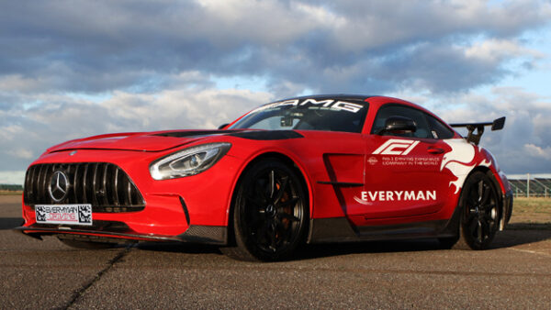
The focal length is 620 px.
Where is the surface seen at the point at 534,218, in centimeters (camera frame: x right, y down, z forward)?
(593, 146, 1409)

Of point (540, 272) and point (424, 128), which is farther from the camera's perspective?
point (424, 128)

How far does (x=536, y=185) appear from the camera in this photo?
55812mm

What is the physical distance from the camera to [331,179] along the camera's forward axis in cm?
493

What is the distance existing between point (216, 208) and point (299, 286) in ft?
3.09

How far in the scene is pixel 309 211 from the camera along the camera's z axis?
187 inches

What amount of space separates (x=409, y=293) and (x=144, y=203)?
1.88m

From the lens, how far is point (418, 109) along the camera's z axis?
646cm

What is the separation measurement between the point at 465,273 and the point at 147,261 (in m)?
2.26

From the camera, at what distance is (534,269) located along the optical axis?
4.68 m

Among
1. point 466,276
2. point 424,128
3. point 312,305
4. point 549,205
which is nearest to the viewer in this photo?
point 312,305

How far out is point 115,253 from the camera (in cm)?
504

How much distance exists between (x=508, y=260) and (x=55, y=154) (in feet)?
12.5

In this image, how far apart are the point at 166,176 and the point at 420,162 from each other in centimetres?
260

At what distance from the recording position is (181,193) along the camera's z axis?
4.21 m

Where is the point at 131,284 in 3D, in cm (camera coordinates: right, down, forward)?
(-81, 73, 348)

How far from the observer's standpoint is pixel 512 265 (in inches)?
192

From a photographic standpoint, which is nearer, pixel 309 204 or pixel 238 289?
pixel 238 289

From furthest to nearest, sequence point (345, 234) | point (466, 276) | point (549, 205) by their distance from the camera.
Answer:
point (549, 205) > point (345, 234) > point (466, 276)

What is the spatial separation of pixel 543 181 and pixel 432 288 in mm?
57610

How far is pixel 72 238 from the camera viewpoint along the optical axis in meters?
4.63

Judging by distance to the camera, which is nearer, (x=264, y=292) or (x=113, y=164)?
(x=264, y=292)

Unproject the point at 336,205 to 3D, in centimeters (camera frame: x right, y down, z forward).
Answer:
(49, 41, 493)
